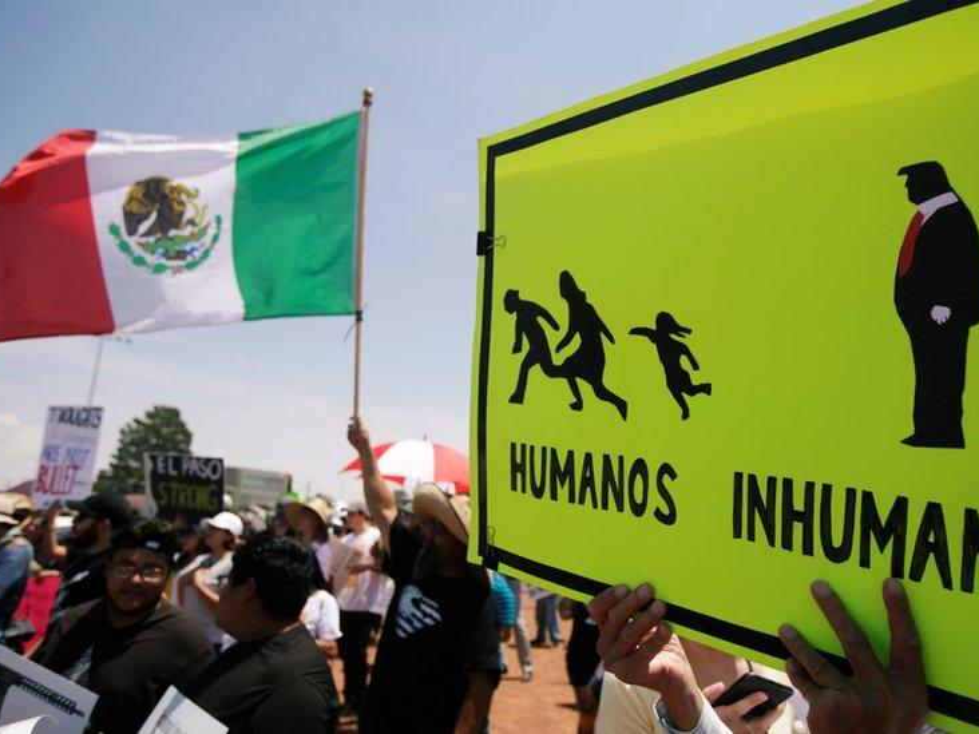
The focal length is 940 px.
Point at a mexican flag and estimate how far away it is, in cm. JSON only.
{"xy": [165, 233], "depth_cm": 296.9}
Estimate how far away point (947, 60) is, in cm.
100.0
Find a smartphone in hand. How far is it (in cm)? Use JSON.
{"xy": [754, 687], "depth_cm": 138.2}
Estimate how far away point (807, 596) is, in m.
1.034
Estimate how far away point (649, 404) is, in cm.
114.9
